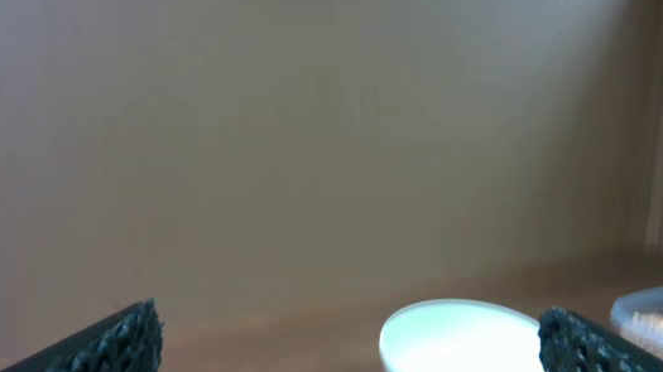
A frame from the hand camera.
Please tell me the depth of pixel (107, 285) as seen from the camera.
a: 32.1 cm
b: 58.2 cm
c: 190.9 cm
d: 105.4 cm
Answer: b: 58.2 cm
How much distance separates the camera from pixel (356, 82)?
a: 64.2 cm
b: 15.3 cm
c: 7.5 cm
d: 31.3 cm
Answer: a: 64.2 cm
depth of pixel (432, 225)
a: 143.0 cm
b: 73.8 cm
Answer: b: 73.8 cm
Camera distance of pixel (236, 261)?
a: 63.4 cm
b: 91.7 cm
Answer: a: 63.4 cm
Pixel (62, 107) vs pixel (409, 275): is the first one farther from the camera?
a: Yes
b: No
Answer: b: No
